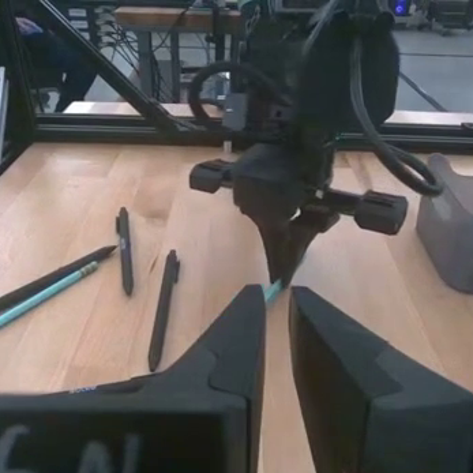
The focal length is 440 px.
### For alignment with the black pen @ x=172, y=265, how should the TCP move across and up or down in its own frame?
Left 2.7in / down 4.5in.

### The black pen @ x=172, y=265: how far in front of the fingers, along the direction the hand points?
11.6in.

